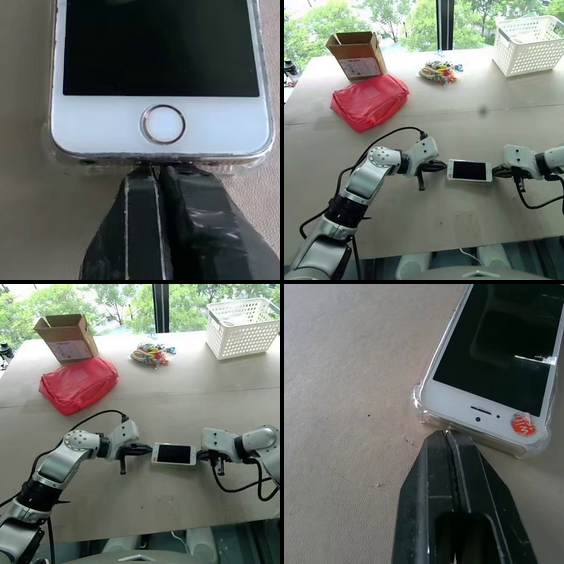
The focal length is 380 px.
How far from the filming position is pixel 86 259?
0.062 m

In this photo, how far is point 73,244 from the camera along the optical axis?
10.1cm

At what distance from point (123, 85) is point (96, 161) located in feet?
0.068

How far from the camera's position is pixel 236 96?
0.336ft

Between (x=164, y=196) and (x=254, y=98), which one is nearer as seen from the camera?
(x=164, y=196)

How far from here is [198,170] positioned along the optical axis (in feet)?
0.300

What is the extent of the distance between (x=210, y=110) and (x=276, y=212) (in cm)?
3.5

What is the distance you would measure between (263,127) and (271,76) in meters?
0.027

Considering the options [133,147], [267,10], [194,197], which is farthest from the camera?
[267,10]

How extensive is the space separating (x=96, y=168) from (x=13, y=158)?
0.96 inches

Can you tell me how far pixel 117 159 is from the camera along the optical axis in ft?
0.317

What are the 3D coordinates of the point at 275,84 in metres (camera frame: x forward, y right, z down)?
(0.119, 0.041, -0.017)

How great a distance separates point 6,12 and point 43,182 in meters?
0.055

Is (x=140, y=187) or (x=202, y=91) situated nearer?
(x=140, y=187)

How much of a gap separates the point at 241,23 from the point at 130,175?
5.6 cm

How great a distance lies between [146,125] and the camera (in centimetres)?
9.7

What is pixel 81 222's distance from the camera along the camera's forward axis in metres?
0.102

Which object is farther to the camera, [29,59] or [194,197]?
[29,59]

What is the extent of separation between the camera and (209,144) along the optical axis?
98 mm

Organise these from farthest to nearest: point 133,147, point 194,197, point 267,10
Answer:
1. point 267,10
2. point 133,147
3. point 194,197

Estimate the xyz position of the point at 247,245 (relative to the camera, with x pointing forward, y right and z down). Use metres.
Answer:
(0.064, 0.018, 0.017)

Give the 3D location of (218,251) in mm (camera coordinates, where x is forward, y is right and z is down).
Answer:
(62, 13, 18)

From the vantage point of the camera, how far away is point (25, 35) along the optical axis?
0.115 m
